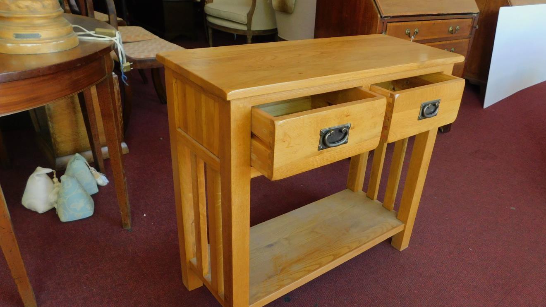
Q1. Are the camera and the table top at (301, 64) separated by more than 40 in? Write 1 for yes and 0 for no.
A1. 1

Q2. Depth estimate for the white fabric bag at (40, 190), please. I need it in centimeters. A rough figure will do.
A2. ~218 cm

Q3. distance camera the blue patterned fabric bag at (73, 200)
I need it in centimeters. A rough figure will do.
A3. ~214 cm

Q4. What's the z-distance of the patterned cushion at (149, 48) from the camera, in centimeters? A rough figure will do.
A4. ~293 cm

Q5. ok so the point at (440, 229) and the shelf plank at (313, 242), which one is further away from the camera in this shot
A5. the point at (440, 229)

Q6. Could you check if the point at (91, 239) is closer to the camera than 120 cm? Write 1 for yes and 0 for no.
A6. 0

